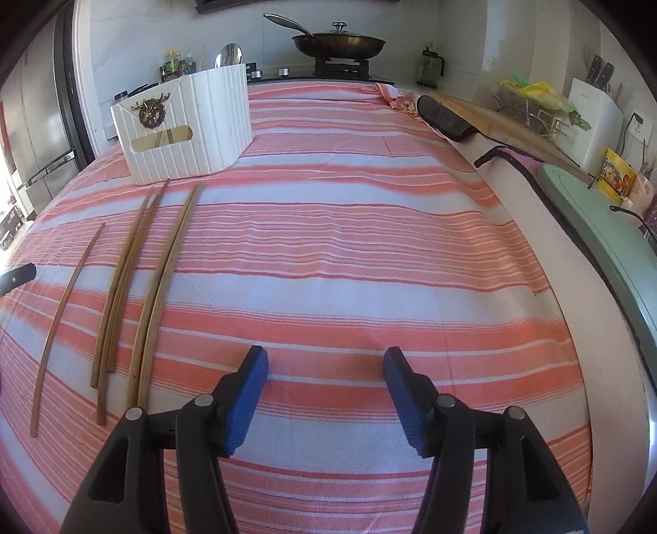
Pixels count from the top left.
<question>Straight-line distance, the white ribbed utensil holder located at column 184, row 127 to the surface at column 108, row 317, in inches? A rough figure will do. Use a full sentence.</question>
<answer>The distance from the white ribbed utensil holder located at column 184, row 127 to the surface at column 108, row 317 is 8 inches.</answer>
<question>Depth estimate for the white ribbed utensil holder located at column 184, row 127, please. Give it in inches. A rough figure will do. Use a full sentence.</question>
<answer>The photo places the white ribbed utensil holder located at column 184, row 127 at a depth of 8 inches.</answer>
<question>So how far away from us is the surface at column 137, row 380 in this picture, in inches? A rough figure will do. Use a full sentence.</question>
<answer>The surface at column 137, row 380 sits 4 inches from the camera.</answer>
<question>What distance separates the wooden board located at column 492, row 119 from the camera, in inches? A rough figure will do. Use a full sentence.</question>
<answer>The camera sees the wooden board located at column 492, row 119 at a depth of 10 inches.</answer>
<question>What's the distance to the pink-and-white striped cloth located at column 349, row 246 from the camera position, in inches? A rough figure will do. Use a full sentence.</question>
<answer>The camera depth at the pink-and-white striped cloth located at column 349, row 246 is 7 inches.</answer>
